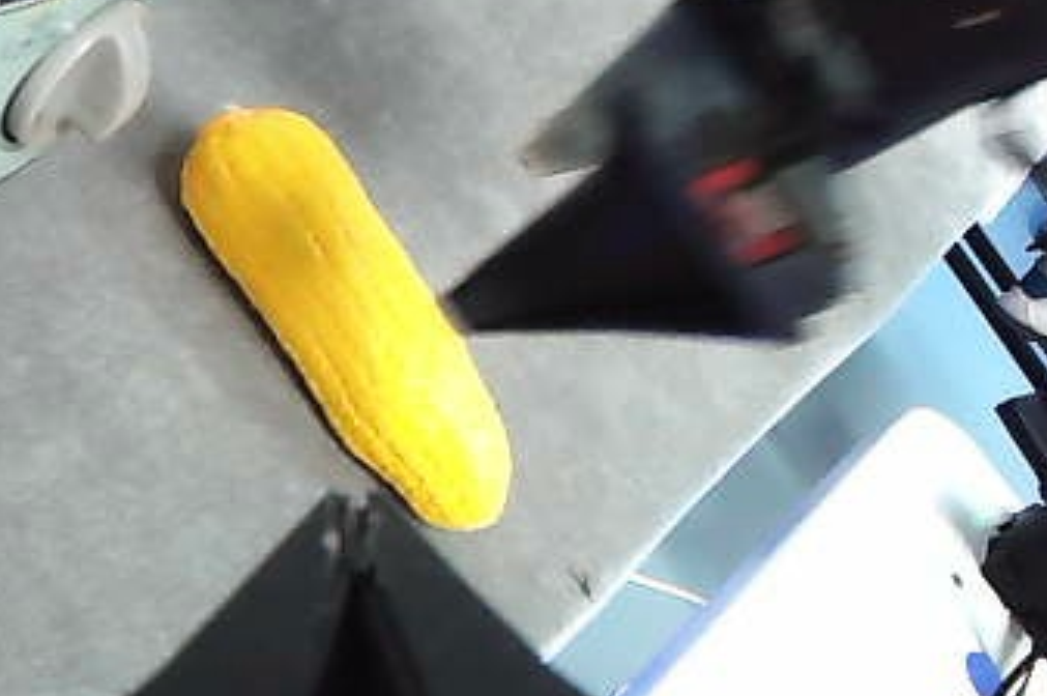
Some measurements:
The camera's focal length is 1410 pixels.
**Question:** Which way, left or right, is the wrong direction to pan the camera to centre the corn?
a) right b) left
**Answer:** a) right

**Question:** From the camera's perspective, is 'to the left of the knob' a wrong description of where the corn is?
a) yes b) no
**Answer:** a) yes

**Question:** Which side of the image, right or left, is nearer to the knob?
a) right b) left
**Answer:** b) left

